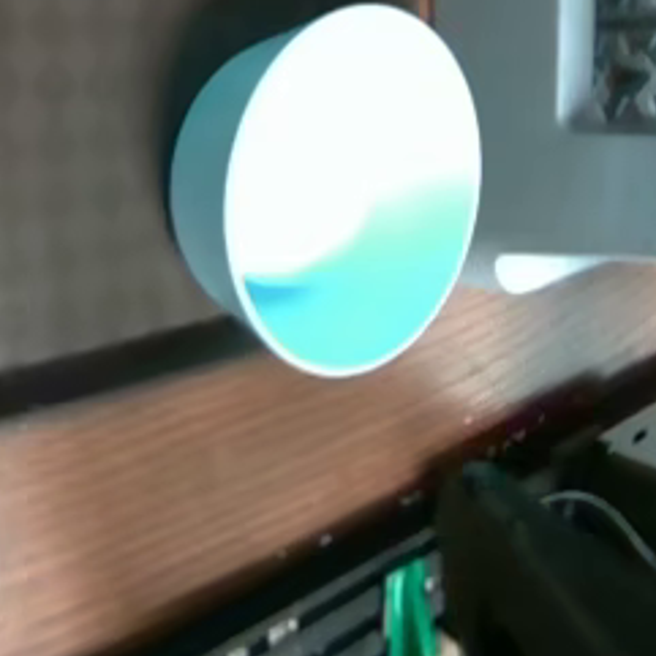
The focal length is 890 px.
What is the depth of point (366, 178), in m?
0.340
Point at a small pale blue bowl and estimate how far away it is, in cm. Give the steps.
Location: (325, 159)
Edge pixels: (224, 66), (447, 289)
Apparent span = sqrt((447 - 224)^2 + (289 - 66)^2) = 315 px
Physical span ≈ 11.2 cm
Depth = focal length * physical span / apparent span = 890 * 11.2 / 315 = 31.6 cm
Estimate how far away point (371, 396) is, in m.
0.373
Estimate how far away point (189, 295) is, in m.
0.304
